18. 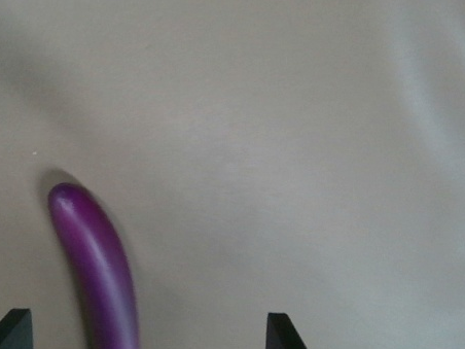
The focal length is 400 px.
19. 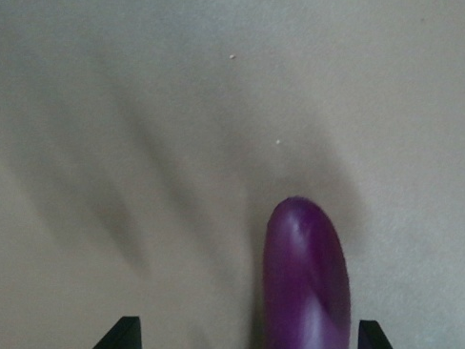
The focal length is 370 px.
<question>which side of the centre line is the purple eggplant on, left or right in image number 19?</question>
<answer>right</answer>
